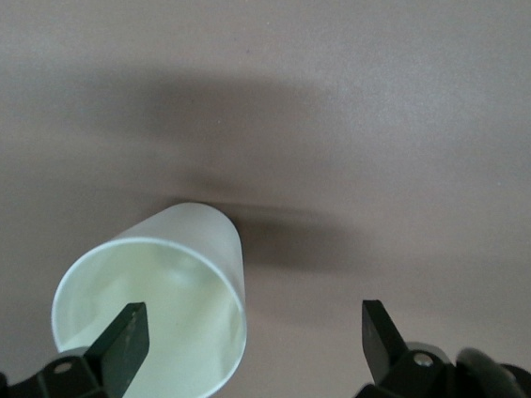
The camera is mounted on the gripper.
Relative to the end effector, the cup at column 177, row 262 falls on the left.
